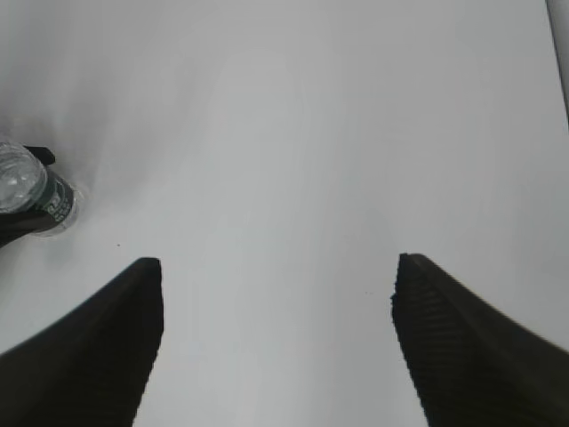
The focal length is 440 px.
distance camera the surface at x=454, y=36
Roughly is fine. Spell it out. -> Forty-five centimetres.
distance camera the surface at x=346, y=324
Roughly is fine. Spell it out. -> Thirty-eight centimetres.
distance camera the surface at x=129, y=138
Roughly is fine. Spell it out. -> Forty-five centimetres.
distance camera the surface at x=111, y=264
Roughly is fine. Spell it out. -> Forty-two centimetres.
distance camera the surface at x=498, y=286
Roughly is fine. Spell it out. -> Thirty-eight centimetres.
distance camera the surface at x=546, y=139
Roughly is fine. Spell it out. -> Forty-one centimetres.
